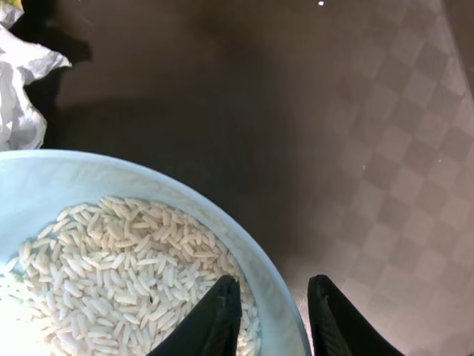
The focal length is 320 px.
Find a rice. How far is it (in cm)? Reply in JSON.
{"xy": [124, 262], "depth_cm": 10.4}
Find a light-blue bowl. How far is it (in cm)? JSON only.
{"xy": [15, 187], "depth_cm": 9.2}
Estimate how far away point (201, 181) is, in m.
0.119
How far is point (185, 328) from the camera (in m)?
0.063
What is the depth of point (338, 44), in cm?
12.5
